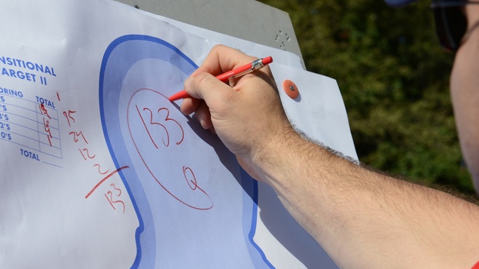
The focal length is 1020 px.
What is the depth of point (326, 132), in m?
1.259
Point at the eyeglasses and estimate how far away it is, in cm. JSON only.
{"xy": [458, 19], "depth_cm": 80.6}
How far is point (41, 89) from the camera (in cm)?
96.4
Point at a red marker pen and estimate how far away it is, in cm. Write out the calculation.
Pixel: (231, 74)
Opposite edges: (169, 99), (272, 58)
Size in the image = sqrt((272 - 169)^2 + (99 - 58)^2) = 111 px
Physical size ≈ 11.9 cm
Depth = focal length * physical size / size in the image = 1020 * 11.9 / 111 = 109.4 cm
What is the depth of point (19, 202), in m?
0.909
